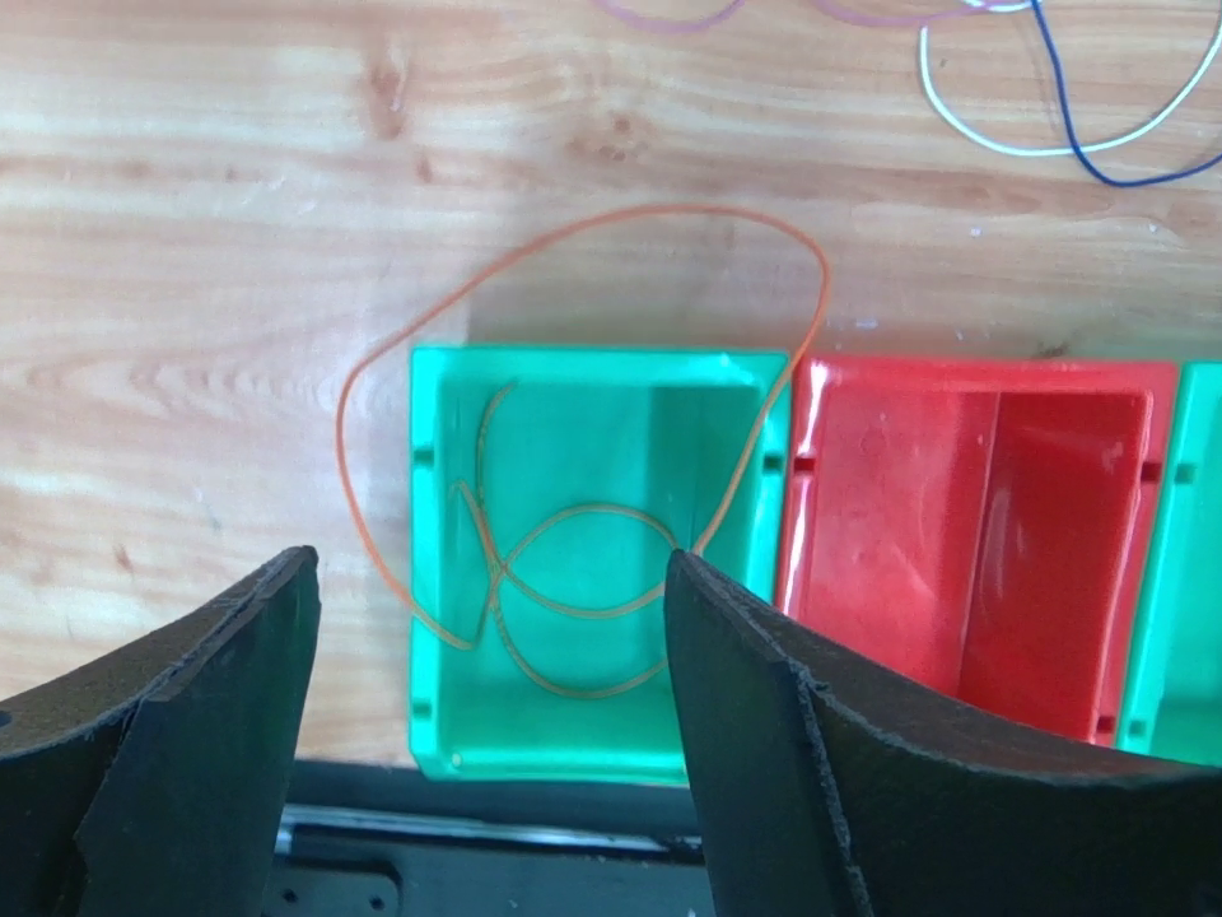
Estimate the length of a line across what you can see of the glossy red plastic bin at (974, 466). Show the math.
Actual size ≈ 12.1 cm
Edges: (789, 492), (1144, 555)
Size in the image = √((1144 − 789)² + (555 − 492)²) = 361 px
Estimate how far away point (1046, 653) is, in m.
0.303
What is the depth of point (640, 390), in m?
0.338
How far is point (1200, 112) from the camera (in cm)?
31.3
